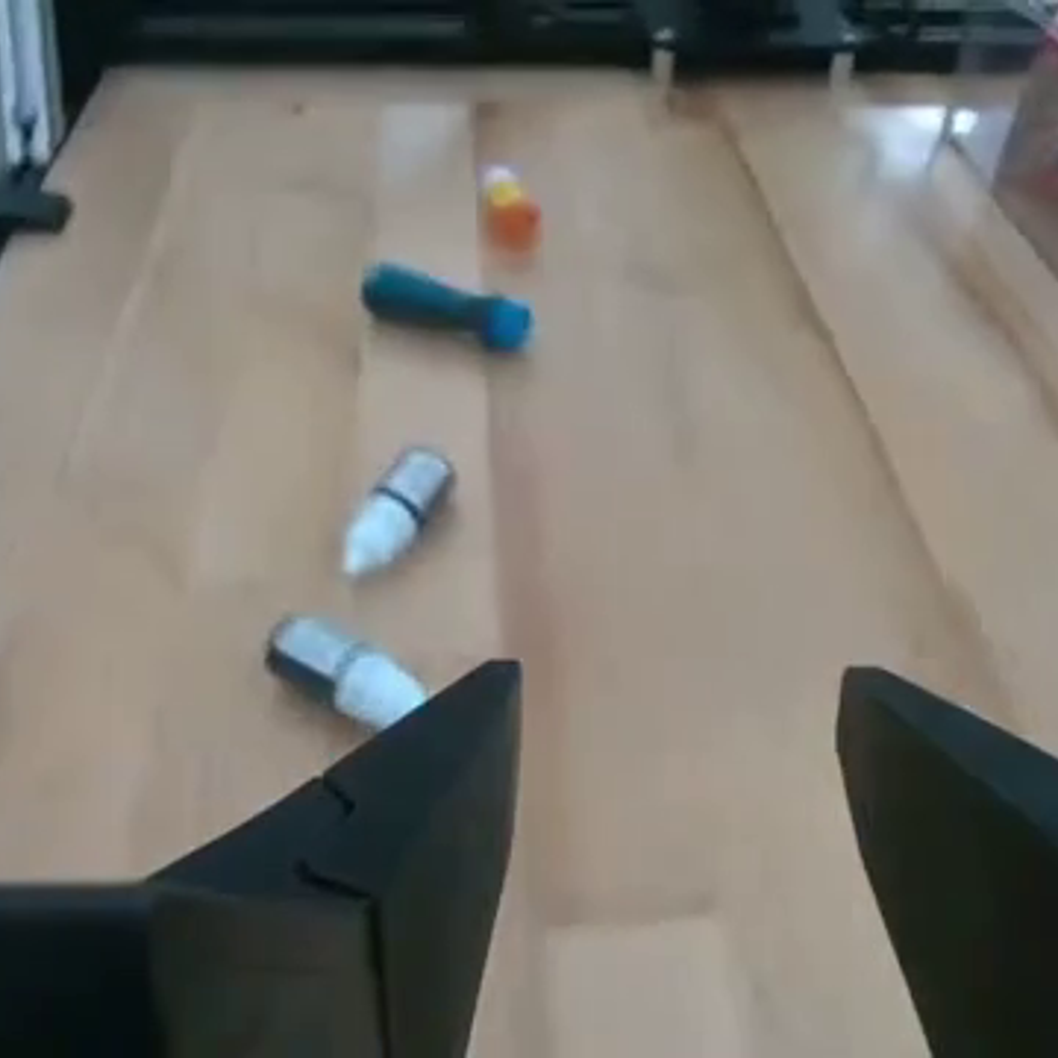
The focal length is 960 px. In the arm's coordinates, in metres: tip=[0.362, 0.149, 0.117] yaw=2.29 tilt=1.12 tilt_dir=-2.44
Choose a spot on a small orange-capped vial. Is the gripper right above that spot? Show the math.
Small orange-capped vial: pixel (509, 207)
Spot straight below the gripper: (637, 1039)
Error right in the picture ≈ -0.051 m
Error up in the picture ≈ 0.323 m
Picture right, in the arm's axes = (cos(yaw), sin(yaw)) = (cos(2.29), sin(2.29)) = (-0.659, 0.752)
Picture up, in the arm's axes = (-sin(yaw), cos(yaw)) = (-0.752, -0.659)
Move = error right × picture right + error up × picture up = -0.051 × (-0.659, 0.752) + 0.323 × (-0.752, -0.659) = (-0.209, -0.251) m
Target = tip + move = (0.362, 0.149) + (-0.209, -0.251) = (0.153, -0.102) m
Length of the move = √((-0.209)² + (-0.251)²) = 0.327 m
Lined up (within 0.02 m)? 0.327 ≥ 0.02, so no
